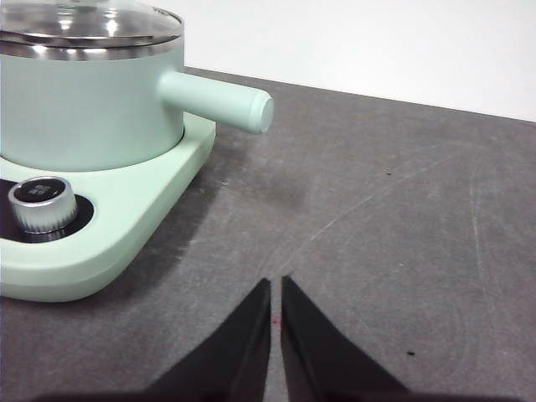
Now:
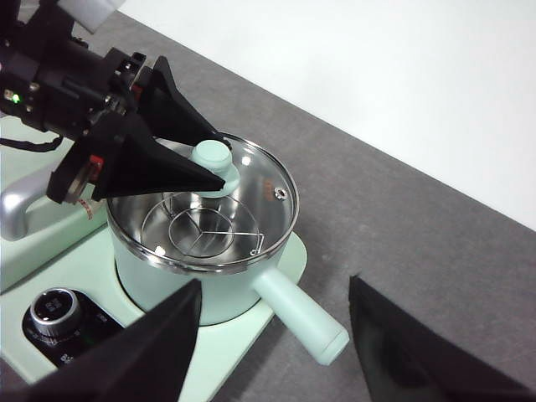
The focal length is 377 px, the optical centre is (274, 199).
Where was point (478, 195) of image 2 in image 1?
[352, 88]
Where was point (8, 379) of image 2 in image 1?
out of view
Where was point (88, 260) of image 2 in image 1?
out of view
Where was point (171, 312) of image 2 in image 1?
on the gripper
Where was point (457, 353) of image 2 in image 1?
on the gripper
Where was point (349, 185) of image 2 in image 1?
hidden
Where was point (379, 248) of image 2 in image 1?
[284, 130]
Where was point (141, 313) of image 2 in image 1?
[38, 170]
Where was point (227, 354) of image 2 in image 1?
[156, 180]
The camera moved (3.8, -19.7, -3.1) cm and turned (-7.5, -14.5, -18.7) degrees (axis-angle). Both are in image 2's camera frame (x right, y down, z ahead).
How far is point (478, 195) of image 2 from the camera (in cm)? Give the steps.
Match in image 1: (352, 88)
Lens distortion: small
With the camera's turn undone = (352, 88) rotated by (7.5, 14.5, 18.7) degrees = (511, 71)
Disparity in y = 71 - 195 = -124 px
Pixels from centre = 71 - 199 = -128 px
Depth = (focal length · move down - pixels from centre · move ahead) / disparity = (377 · (-19.7) - (-128) · (-3.1)) / (-124) = (-7426.9 - 396.8) / (-124) = -7823.7 / (-124) = 63.1 cm
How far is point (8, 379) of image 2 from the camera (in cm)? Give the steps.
Match in image 1: out of view, so can't triangulate
Depth by eye ≈ 31.8 cm
